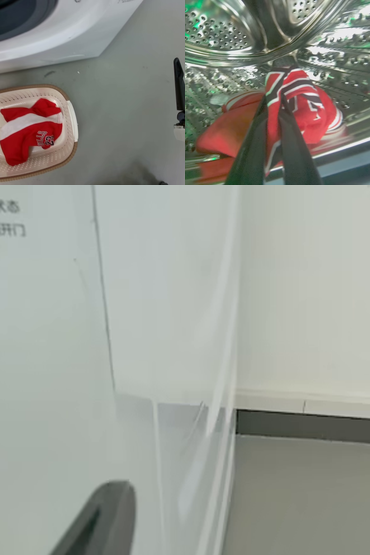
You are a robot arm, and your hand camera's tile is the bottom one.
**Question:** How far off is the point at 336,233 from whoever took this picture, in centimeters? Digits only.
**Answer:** 79.1

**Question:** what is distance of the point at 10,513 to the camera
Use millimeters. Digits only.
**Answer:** 251

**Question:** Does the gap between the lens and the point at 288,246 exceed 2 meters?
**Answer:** No

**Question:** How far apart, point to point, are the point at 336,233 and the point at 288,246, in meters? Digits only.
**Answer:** 0.062

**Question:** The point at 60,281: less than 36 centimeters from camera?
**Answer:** Yes

